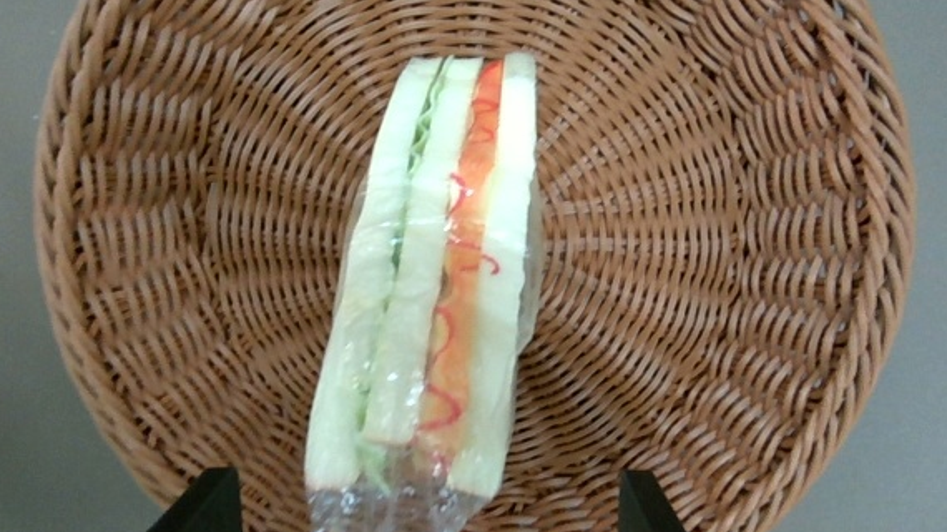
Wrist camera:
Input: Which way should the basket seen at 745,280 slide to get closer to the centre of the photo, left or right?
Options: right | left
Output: left
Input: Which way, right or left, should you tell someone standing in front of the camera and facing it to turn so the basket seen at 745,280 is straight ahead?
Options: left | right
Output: left
